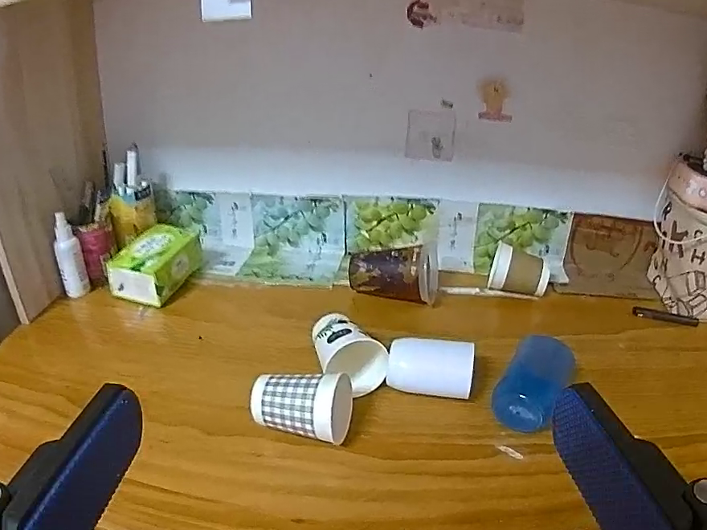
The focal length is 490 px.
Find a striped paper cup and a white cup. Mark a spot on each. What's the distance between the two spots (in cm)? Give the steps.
Striped paper cup: at (298, 405), depth ≈ 42.6 cm
White cup: at (431, 366), depth ≈ 48.2 cm
Offset across the image ≈ 13.1 cm
Depth offset = 48.2 - 42.6 = 5.6 cm
Total distance = √(offset across the image² + depth offset²) = √(13.1² + 5.6²) = 14.2 cm
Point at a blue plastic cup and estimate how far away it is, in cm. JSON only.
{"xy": [534, 381], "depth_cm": 44.5}
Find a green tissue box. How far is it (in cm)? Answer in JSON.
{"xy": [154, 264], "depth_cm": 64.3}
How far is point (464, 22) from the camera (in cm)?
61.5
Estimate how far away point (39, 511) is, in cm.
6.4
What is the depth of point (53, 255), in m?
0.658
